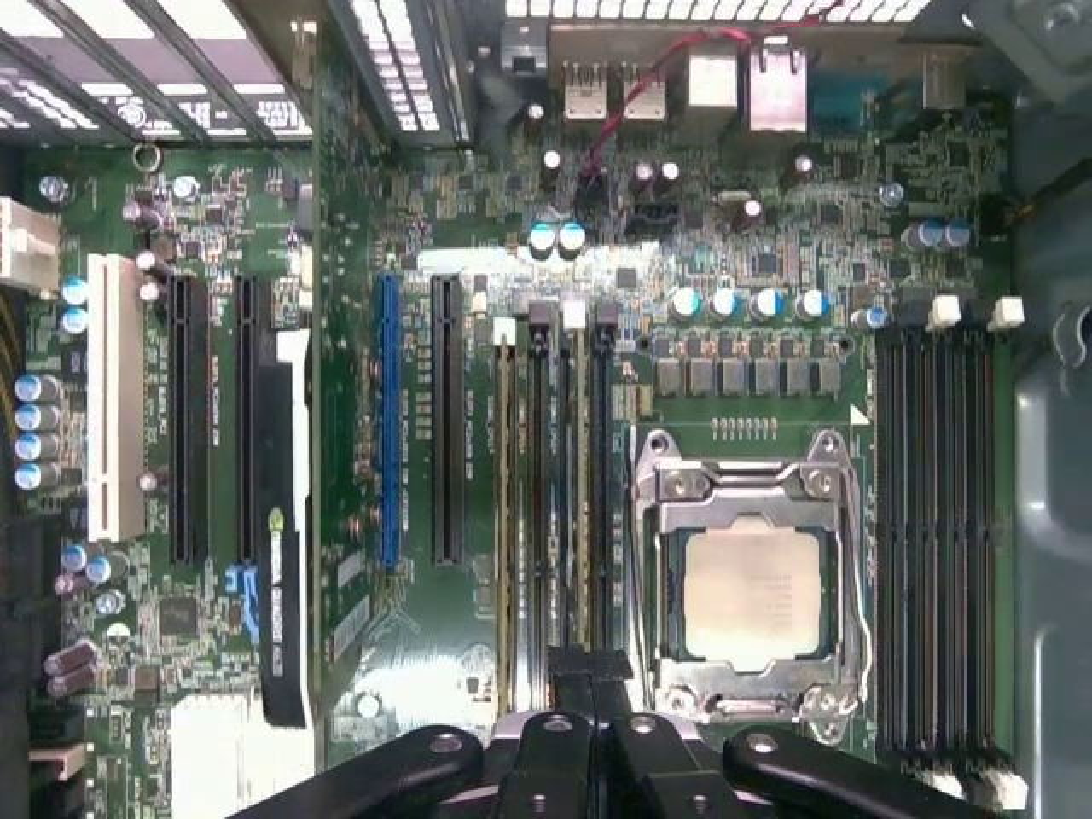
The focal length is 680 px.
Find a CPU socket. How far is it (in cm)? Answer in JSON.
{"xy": [748, 545], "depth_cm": 21.2}
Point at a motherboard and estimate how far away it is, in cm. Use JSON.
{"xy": [446, 417], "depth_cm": 21.4}
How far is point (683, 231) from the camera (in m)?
0.220
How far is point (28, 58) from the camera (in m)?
0.164
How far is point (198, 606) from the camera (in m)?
0.215
